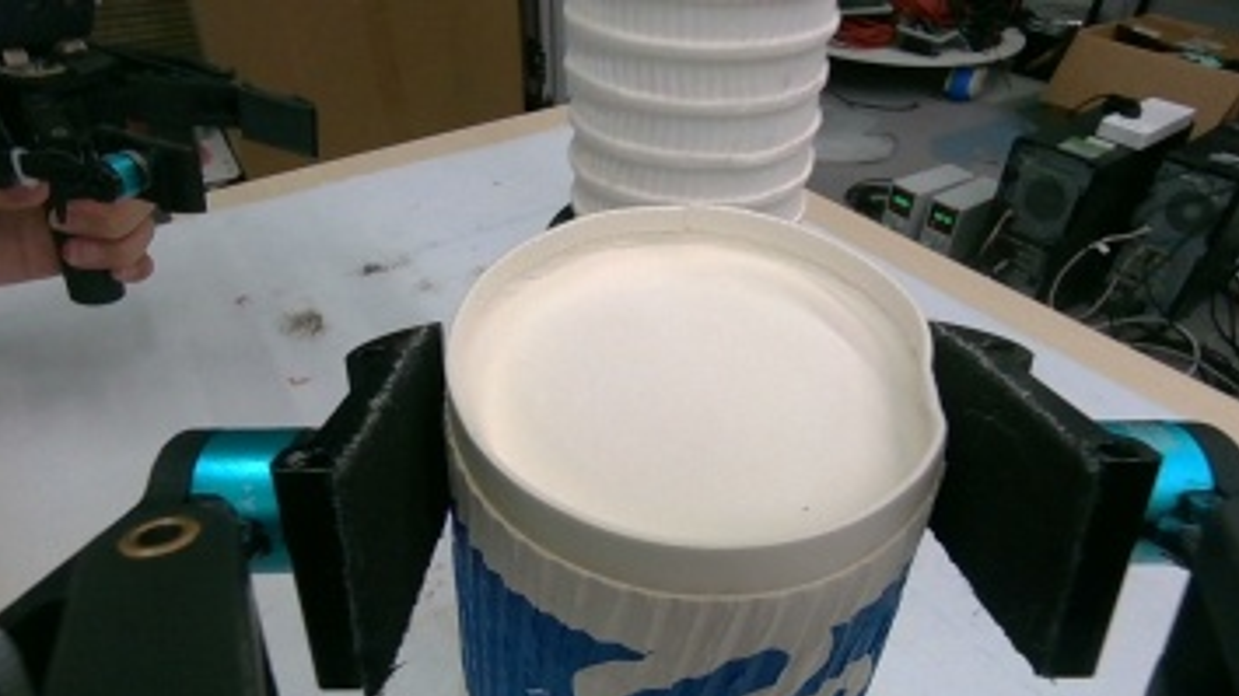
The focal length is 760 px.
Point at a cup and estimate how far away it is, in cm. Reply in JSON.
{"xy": [694, 421], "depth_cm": 9.0}
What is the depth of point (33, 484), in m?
0.345
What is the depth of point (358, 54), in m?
1.814
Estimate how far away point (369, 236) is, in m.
0.523
